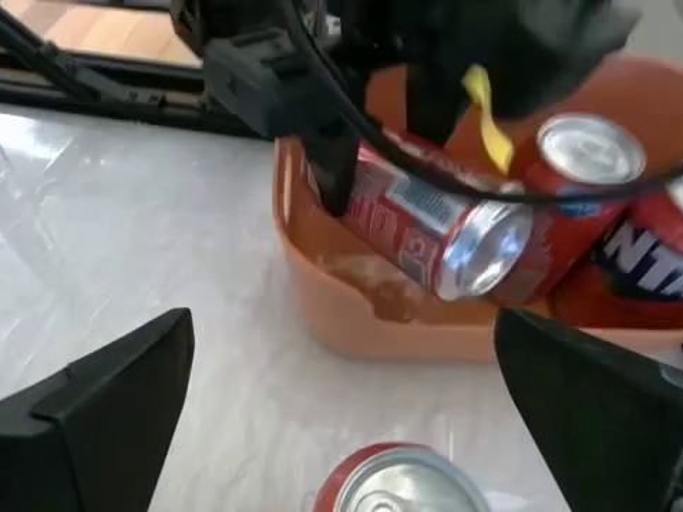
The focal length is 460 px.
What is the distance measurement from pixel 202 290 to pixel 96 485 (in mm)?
282

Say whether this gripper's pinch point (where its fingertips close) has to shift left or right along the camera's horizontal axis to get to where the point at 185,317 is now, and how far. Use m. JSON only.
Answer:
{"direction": "left", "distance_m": 0.036}

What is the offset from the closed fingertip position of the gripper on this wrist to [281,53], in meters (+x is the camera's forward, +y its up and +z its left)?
(0.071, 0.098, 0.026)

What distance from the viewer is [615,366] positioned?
0.265 ft

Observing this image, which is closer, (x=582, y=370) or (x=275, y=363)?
(x=582, y=370)

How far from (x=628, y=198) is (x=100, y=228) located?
0.362m

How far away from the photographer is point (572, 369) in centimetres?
8.6

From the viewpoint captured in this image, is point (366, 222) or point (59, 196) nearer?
point (366, 222)

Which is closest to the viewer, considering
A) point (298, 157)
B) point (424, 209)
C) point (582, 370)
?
point (582, 370)

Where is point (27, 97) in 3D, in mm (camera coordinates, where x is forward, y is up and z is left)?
(424, 155, 306)

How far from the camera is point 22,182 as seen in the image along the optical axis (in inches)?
14.96

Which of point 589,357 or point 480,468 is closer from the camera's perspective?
point 589,357

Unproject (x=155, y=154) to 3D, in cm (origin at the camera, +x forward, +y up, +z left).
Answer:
(41.2, 9.4, 17.1)

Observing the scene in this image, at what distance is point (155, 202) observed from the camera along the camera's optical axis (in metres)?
0.380

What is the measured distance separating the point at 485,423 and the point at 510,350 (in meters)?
0.220

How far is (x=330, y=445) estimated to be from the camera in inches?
11.15

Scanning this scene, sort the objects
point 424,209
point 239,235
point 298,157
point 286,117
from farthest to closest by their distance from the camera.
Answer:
point 239,235
point 298,157
point 424,209
point 286,117

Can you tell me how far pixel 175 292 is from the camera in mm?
333

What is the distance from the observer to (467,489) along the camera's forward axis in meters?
0.159

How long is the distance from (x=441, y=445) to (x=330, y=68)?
230 mm

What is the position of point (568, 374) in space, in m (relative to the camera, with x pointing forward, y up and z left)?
(0.086, -0.021, -0.041)

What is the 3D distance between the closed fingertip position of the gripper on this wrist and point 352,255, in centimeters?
23.6

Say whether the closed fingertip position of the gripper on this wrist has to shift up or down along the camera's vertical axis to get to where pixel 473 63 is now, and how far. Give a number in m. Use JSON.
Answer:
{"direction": "up", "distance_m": 0.093}

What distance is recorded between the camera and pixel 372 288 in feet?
1.102

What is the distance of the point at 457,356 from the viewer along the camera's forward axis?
299 millimetres

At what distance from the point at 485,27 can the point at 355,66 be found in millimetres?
54

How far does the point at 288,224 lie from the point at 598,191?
0.165m
